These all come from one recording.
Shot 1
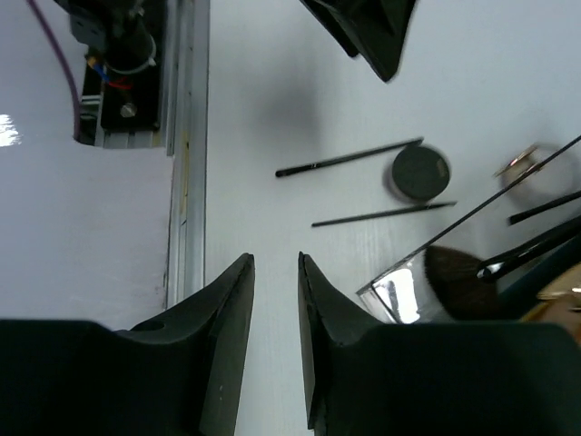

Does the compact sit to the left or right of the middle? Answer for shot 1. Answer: Right.
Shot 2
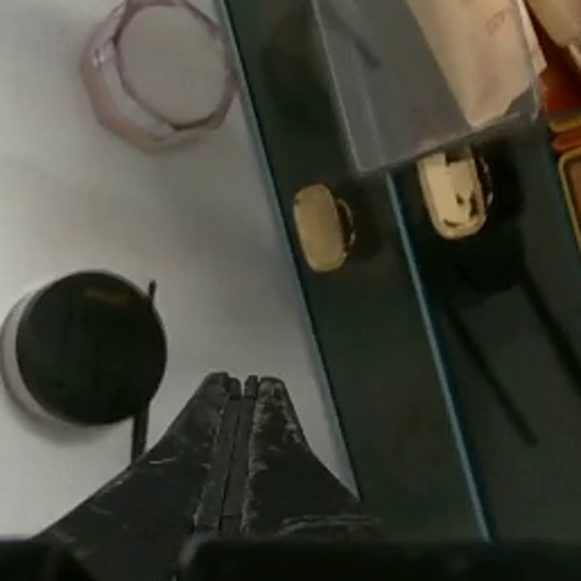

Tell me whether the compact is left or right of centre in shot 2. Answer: Left.
